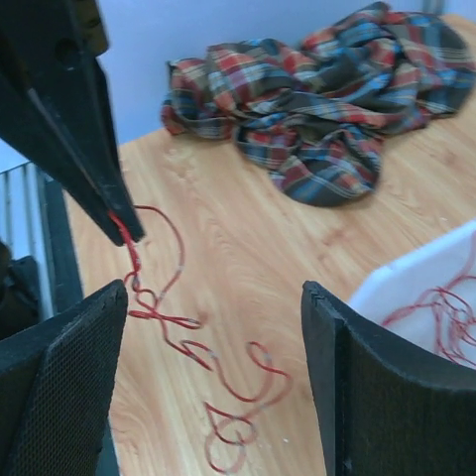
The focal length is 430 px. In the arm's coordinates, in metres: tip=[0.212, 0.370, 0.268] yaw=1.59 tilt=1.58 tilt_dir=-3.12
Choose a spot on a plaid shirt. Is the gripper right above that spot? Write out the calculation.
Plaid shirt: pixel (310, 101)
Going straight down, the gripper lands at: (277, 467)
Error right in the picture ≈ 0.071 m
Error up in the picture ≈ 0.379 m
Picture right, in the arm's axes = (cos(yaw), sin(yaw)) = (cos(1.59), sin(1.59)) = (-0.019, 1.000)
Picture up, in the arm's axes = (-sin(yaw), cos(yaw)) = (-1.000, -0.019)
Move = error right · picture right + error up · picture up = 0.071 · (-0.019, 1.000) + 0.379 · (-1.000, -0.019) = (-0.380, 0.064) m
New position = tip + move = (0.212, 0.370) + (-0.380, 0.064) = (-0.168, 0.434) m
Distance to move = √((-0.380)² + 0.064²) = 0.385 m
Lined up (within 0.02 m)? 0.385 ≥ 0.02, so no
